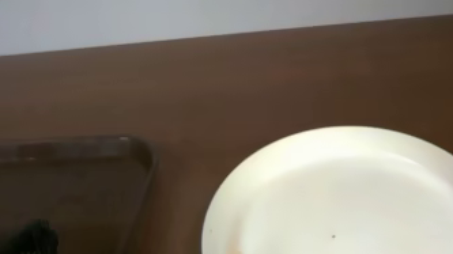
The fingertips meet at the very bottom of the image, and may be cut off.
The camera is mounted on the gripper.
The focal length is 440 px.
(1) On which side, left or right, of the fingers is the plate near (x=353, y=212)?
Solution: Right
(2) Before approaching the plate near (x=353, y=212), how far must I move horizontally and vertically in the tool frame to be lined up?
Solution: Right 0.060 meters and down 0.138 meters
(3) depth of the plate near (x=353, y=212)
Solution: Approx. 0.305 meters
